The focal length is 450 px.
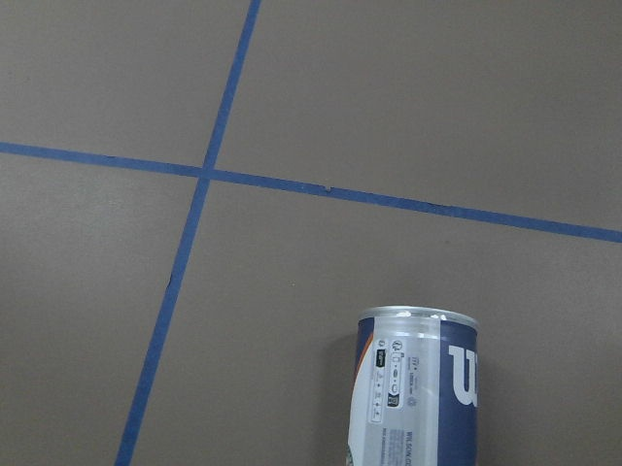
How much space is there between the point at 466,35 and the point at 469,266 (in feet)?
0.790

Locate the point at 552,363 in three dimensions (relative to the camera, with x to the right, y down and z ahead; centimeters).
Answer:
(17.6, 9.4, 32.8)

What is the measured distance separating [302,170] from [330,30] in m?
0.159

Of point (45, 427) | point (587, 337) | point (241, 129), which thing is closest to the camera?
point (45, 427)

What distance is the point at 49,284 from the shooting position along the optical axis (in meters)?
0.340

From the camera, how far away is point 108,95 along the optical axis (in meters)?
0.407

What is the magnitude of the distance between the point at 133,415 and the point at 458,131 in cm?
34.4

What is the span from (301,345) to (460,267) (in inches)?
5.41

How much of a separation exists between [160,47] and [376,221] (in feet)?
0.874

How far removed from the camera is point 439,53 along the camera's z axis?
0.434 meters

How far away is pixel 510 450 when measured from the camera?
305mm

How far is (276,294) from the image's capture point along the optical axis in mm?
342

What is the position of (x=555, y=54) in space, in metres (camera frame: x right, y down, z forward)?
(0.237, -0.175, 0.437)

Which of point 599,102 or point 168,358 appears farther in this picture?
point 599,102

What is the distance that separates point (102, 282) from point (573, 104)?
436 mm

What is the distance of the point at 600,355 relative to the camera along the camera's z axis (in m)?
0.330

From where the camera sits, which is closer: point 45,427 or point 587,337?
point 45,427

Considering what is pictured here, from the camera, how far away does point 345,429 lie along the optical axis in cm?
30.8

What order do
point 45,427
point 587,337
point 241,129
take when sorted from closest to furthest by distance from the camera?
1. point 45,427
2. point 587,337
3. point 241,129

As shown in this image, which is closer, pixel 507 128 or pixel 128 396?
pixel 128 396

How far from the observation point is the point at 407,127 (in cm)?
40.1

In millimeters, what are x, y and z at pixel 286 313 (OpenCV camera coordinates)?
(-18, 58, 337)

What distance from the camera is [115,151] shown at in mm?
385
